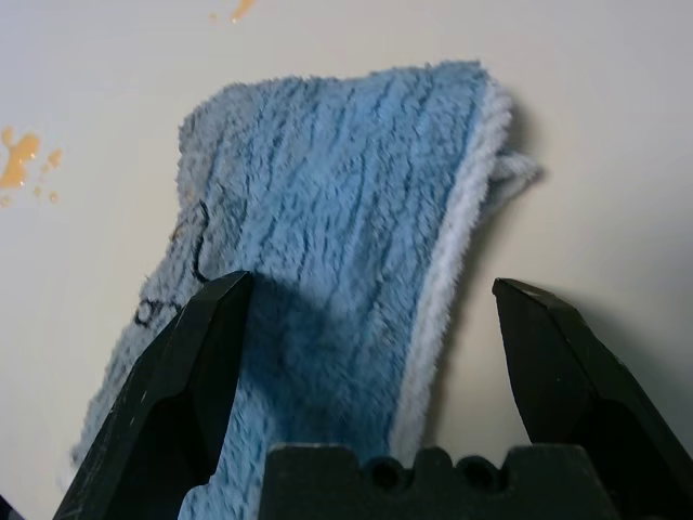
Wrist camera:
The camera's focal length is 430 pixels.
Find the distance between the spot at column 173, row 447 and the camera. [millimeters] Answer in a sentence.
The camera sees the spot at column 173, row 447 at a depth of 79 millimeters.
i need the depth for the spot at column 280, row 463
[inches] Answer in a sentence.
In this image, the depth of the spot at column 280, row 463 is roughly 2.4 inches.
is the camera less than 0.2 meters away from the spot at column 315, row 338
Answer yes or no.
Yes
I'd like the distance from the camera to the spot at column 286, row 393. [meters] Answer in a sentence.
The depth of the spot at column 286, row 393 is 0.116 meters.
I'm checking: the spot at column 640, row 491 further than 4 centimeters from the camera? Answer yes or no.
Yes
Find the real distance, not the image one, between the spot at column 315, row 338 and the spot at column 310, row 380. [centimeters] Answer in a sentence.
The Euclidean distance from the spot at column 315, row 338 to the spot at column 310, row 380 measures 1.1 centimeters.
